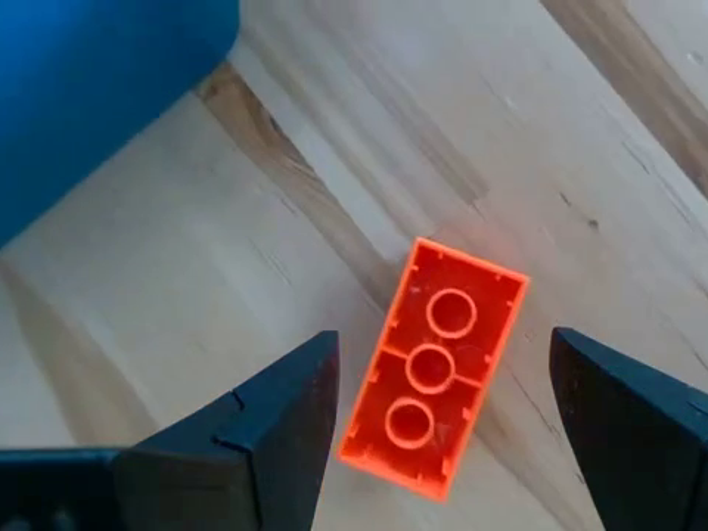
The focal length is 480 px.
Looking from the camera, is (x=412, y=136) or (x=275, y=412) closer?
(x=275, y=412)

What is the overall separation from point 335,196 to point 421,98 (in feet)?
0.135

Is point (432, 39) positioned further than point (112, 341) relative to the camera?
No

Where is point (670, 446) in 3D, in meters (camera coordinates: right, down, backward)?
(0.043, 0.025, -0.061)

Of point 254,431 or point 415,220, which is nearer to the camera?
point 254,431

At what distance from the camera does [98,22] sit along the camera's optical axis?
11.4 cm

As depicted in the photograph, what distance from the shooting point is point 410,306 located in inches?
5.07

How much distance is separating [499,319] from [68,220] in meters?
0.146

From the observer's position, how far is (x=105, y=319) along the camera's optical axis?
0.170 m

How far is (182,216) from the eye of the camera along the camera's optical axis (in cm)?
16.5

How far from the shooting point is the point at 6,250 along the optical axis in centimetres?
17.7

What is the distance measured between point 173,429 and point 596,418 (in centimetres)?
6.8

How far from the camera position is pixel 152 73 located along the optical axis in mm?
143

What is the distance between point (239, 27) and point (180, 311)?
3.74 inches

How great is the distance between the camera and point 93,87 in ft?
0.436

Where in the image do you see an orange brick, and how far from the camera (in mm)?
[435, 363], 128 mm

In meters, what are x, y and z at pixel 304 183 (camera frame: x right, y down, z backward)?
(-0.015, -0.026, -0.156)

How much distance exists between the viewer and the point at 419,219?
14.9 cm
